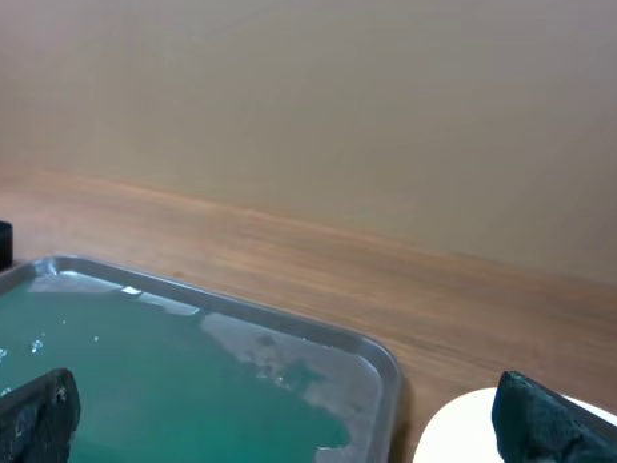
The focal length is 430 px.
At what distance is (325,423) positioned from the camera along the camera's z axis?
1.036 feet

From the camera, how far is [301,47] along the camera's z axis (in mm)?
566

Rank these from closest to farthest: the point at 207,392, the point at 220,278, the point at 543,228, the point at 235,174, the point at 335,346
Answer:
the point at 207,392 < the point at 335,346 < the point at 220,278 < the point at 543,228 < the point at 235,174

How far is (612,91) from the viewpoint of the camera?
48.7 cm

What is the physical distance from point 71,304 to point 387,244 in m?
0.40

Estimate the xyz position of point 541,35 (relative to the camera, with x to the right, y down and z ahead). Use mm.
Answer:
(256, -216, 485)

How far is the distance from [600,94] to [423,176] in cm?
21.0

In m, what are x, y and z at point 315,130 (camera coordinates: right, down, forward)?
(0.008, -0.141, 0.603)

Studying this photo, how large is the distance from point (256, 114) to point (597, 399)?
0.51 meters

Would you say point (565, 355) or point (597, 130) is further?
point (597, 130)

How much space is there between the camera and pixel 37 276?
0.45 meters

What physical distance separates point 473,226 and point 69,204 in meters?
0.59

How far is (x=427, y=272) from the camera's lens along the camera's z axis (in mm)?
545

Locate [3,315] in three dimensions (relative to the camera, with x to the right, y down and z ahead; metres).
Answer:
(-0.286, 0.079, 0.388)

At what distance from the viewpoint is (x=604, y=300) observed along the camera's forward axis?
0.52 m

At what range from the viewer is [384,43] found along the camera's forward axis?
53.5cm

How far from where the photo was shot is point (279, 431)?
0.30 metres

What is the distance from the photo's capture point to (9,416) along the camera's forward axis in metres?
0.07

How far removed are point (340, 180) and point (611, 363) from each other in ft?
1.22

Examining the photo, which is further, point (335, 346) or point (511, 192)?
point (511, 192)

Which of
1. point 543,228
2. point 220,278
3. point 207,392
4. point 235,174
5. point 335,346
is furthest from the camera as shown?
point 235,174

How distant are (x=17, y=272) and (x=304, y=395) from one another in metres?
0.33

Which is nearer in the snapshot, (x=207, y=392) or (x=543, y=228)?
(x=207, y=392)
